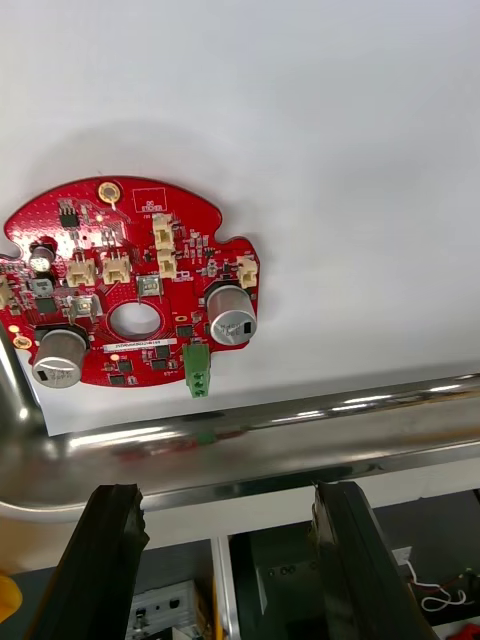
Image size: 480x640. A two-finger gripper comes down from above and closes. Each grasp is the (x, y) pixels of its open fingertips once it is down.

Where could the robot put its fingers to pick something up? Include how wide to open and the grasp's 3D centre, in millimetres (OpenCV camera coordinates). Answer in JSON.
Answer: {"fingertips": [[156, 367], [234, 361]], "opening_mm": 31, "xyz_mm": [-14, 22, 158]}

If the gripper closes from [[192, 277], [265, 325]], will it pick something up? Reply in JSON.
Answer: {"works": true}

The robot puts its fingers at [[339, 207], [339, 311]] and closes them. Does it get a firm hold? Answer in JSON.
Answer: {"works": false, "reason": "misses"}

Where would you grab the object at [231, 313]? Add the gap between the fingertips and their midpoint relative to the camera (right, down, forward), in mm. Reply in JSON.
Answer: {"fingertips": [[199, 269], [266, 327]], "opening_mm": 38, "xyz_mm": [2, -3, 139]}

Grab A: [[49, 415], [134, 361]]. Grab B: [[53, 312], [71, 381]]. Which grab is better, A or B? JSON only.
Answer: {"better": "B", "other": "misses"}

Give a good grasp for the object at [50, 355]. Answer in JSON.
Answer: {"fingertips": [[17, 378], [112, 316]]}

